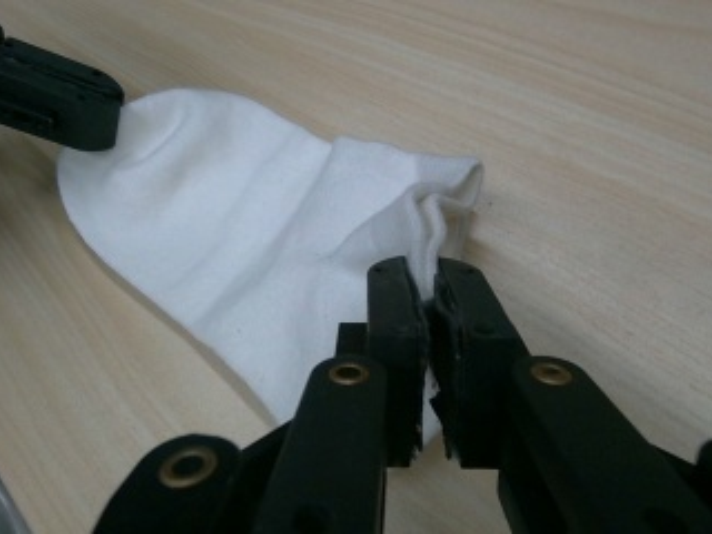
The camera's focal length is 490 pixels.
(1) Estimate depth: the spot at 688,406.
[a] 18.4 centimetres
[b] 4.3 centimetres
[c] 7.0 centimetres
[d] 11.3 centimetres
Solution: d
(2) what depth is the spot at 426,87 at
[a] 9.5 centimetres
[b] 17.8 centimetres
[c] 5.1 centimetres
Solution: b
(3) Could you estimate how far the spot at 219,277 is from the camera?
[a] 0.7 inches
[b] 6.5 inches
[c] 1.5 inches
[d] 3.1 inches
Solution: b
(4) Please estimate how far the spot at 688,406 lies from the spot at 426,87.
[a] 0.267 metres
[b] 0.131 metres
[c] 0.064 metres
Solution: b
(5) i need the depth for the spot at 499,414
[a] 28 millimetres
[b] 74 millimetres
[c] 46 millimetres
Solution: b
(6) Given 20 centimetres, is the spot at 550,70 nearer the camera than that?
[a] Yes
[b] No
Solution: a
